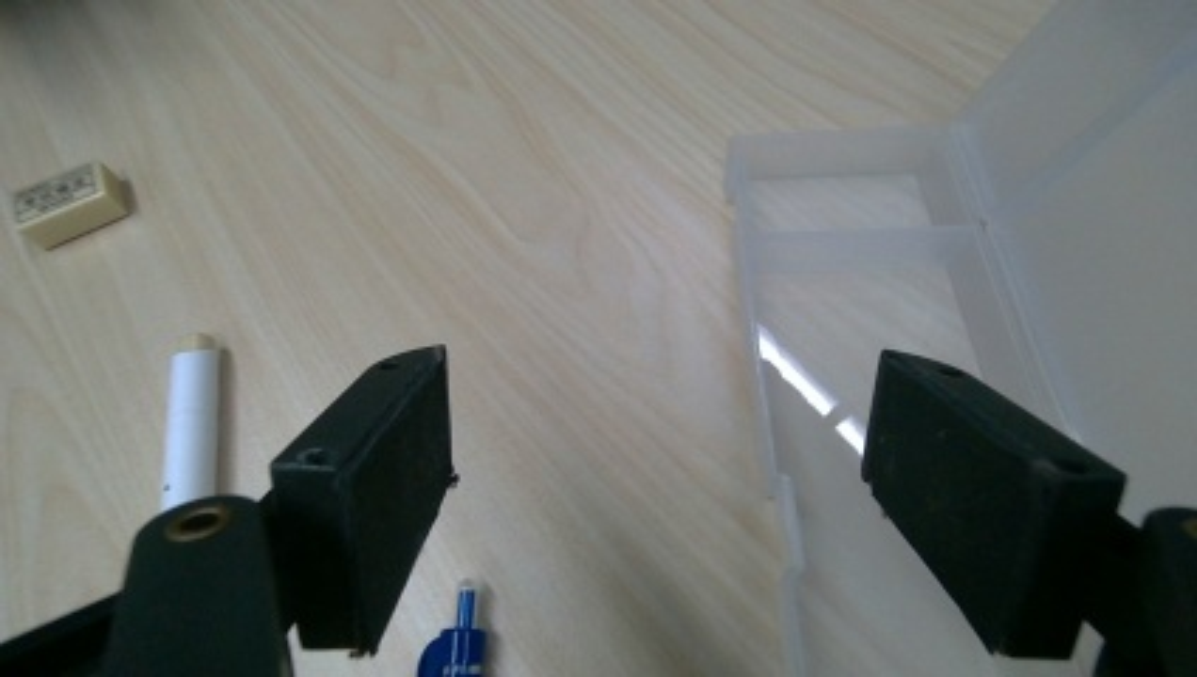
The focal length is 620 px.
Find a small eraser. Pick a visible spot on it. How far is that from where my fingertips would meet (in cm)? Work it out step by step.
Where the fingertips would meet: at (646, 374), depth ≈ 11.2 cm
Small eraser: at (71, 204), depth ≈ 22.3 cm
Ahead = object depth - fingertip depth = 22.3 - 11.2 = 11.1 cm
Right of the fingertips ≈ -20.1 cm
Down from the fingertips ≈ -5.6 cm
Distance = sqrt(ahead^2 + right^2 + down^2) = sqrt(11.1^2 + (-20.1)^2 + (-5.6)^2) = 23.6 cm
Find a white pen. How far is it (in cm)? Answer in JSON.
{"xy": [193, 404], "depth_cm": 18.1}
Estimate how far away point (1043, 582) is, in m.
0.067
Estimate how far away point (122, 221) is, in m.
0.234
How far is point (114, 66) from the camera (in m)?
0.283
